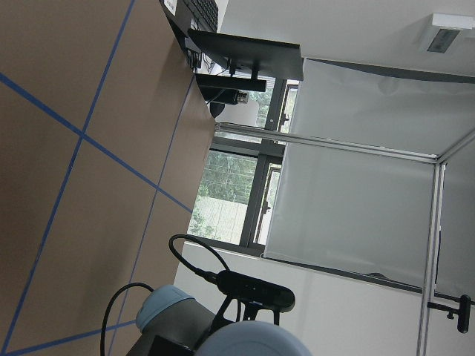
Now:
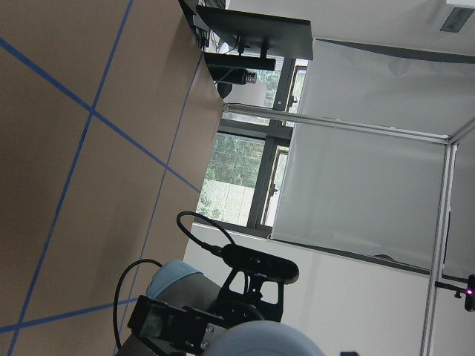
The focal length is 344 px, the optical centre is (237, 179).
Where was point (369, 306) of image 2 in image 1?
[363, 326]
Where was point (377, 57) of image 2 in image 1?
[366, 77]
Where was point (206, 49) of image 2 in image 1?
[198, 70]
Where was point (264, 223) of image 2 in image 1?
[257, 241]
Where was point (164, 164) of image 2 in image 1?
[155, 185]
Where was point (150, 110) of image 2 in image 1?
[141, 131]
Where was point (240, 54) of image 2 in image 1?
[231, 75]
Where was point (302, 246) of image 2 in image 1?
[295, 265]
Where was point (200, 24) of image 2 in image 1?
[192, 46]
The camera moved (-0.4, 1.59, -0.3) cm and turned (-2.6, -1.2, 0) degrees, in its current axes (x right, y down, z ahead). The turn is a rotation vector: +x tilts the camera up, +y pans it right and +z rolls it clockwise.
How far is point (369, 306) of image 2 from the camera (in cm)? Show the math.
Match in image 1: (363, 326)
Lens distortion: small
Without the rotation = (363, 326) rotated by (2.6, 1.2, 0) degrees = (369, 309)
Parallax in y = 309 - 306 = 3 px, too small to triangulate
Depth by eye ≈ 224.9 cm
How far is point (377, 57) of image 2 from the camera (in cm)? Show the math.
Match in image 1: (366, 77)
Lens distortion: small
Without the rotation = (366, 77) rotated by (2.6, 1.2, 0) degrees = (376, 59)
Parallax in y = 59 - 57 = 2 px, too small to triangulate
Depth by eye ≈ 281.9 cm
